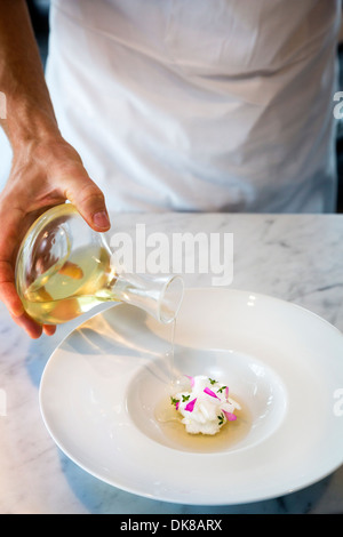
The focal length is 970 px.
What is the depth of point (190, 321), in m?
0.854
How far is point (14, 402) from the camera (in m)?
0.784
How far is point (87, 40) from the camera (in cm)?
107.9
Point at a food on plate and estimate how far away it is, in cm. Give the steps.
Position in the image: (205, 406)
Edge pixels: (173, 394), (236, 417)
Apparent size = √((236 - 173)² + (417 - 394)²) = 67 px
Actual size ≈ 5.3 cm
Depth = focal length · actual size / apparent size = 970 · 5.3 / 67 = 76.7 cm
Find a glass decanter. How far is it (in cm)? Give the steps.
Position in the image: (82, 273)
Edge pixels: (18, 251), (180, 304)
Apparent size = √((180 - 18)² + (304 - 251)²) = 170 px
Actual size ≈ 14.3 cm
Depth = focal length · actual size / apparent size = 970 · 14.3 / 170 = 81.6 cm
